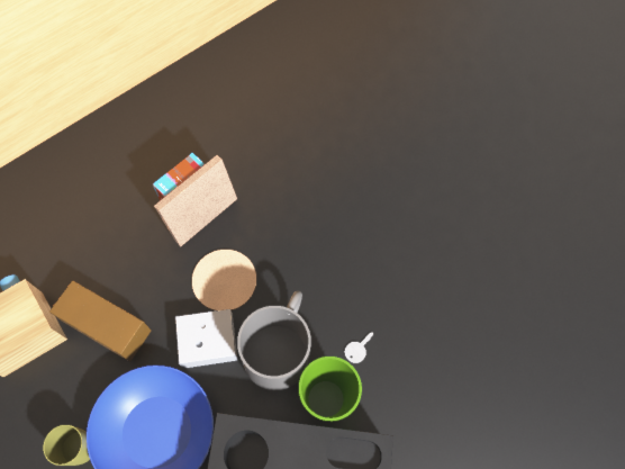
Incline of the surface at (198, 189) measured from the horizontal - 78°
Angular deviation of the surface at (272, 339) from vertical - 90°
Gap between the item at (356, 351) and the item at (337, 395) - 34 mm
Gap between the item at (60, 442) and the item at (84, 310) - 98 mm
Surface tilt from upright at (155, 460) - 90°
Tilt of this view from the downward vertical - 22°
